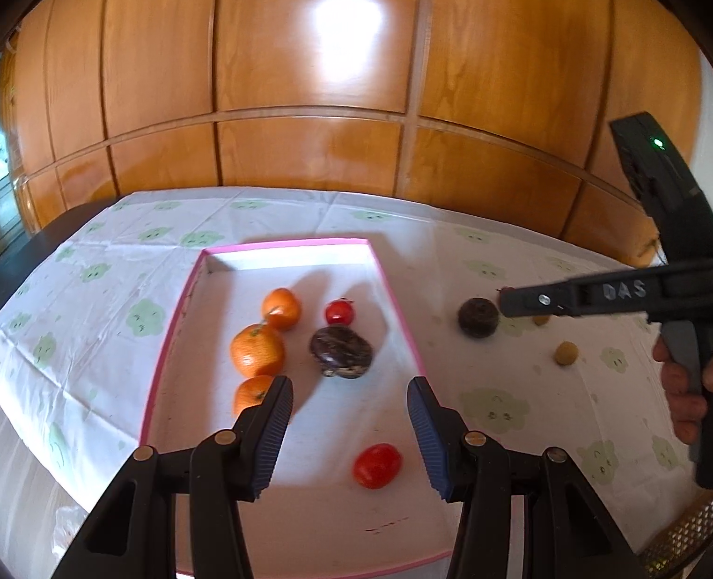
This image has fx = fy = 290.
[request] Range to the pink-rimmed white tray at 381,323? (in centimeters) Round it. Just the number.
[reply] 26
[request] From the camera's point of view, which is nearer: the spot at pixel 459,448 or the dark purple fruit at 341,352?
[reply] spot at pixel 459,448
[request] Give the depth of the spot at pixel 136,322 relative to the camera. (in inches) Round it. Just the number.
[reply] 9
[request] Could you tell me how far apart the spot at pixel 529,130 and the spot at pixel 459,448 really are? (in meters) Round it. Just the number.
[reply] 0.56
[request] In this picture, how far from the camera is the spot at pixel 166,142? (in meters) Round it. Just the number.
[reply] 0.49
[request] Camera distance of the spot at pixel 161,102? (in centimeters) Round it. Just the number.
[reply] 42
